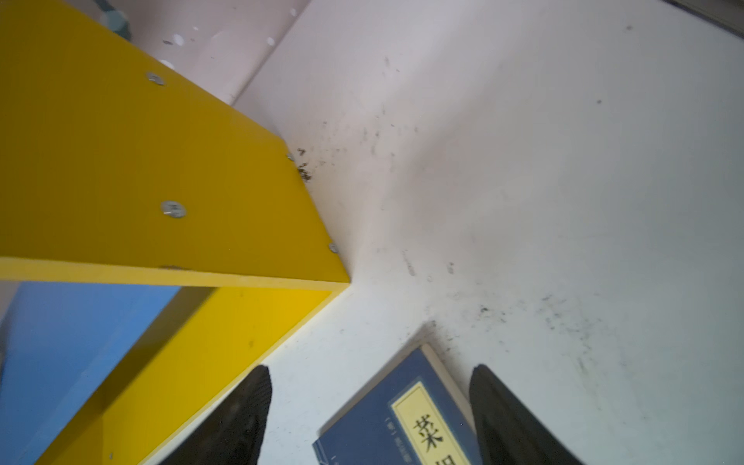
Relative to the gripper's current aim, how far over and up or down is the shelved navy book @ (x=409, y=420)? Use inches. 1.1 in to the right, 3.9 in down
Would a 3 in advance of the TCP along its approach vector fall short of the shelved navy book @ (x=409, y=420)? no
